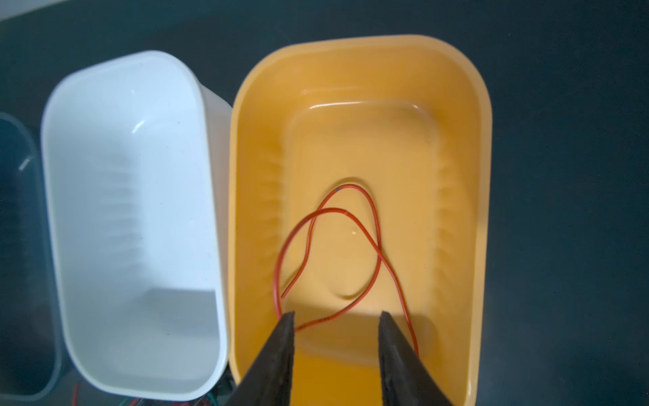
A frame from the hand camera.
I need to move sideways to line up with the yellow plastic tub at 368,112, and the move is 0.031 metres right.
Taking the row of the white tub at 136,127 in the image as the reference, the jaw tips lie below it.
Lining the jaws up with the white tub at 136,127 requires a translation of 0.206 metres left and 0.040 metres up.
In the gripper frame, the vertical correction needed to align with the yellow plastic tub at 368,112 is 0.059 metres up.
